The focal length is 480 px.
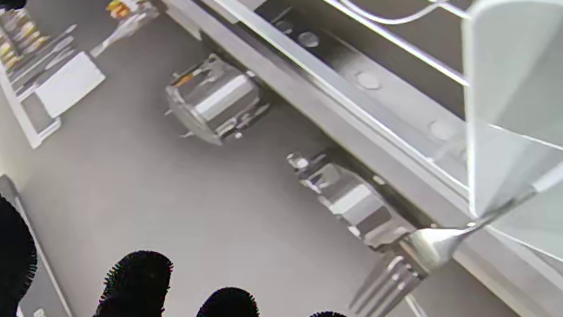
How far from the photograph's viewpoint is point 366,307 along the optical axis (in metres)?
0.439

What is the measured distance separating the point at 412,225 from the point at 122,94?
0.402 meters

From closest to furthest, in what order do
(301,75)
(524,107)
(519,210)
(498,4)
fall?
(498,4) < (524,107) < (519,210) < (301,75)

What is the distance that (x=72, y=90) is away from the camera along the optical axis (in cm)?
66.9

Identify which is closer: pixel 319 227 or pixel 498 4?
pixel 498 4

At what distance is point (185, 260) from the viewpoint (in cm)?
48.5

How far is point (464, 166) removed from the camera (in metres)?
0.501

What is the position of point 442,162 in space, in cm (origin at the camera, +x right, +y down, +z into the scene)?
(14.7, 0.7, 50.5)

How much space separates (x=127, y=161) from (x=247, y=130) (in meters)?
0.151

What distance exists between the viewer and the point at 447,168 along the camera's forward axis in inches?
19.72

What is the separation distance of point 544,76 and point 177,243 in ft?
1.277

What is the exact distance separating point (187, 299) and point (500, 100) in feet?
1.222

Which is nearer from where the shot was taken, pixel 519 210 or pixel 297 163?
pixel 519 210

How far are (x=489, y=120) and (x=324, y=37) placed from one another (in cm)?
47.1

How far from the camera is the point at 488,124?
170 mm

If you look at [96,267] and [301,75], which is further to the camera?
[301,75]

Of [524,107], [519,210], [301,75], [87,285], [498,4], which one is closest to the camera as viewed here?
[498,4]

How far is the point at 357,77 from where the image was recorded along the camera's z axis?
57.7 cm

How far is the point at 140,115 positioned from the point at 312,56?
22.3 centimetres

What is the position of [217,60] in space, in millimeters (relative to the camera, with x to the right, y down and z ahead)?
(-86, -127, 637)

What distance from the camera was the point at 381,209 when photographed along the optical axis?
1.593 feet

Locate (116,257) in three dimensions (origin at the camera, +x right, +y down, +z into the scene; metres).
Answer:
(-0.180, 0.108, 0.494)

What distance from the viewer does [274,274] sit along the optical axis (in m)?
0.465
